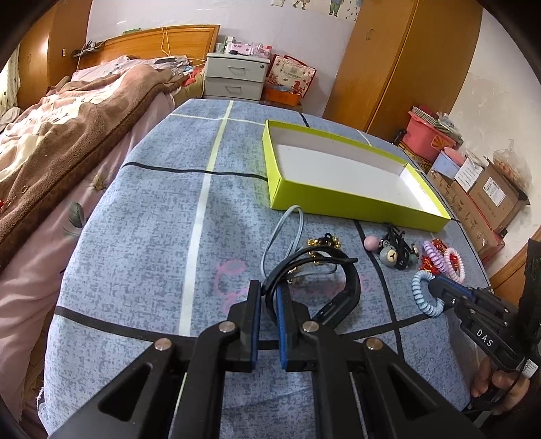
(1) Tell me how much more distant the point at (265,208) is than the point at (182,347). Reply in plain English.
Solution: By about 124 mm.
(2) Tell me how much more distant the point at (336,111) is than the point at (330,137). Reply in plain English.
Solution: By about 1082 mm.
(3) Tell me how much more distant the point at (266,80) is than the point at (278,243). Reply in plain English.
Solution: By about 1131 mm.
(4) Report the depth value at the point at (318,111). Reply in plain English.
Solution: About 1650 mm from the camera.
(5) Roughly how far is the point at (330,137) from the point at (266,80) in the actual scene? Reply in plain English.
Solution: Roughly 1449 mm.
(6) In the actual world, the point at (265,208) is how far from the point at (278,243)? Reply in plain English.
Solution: 39 mm
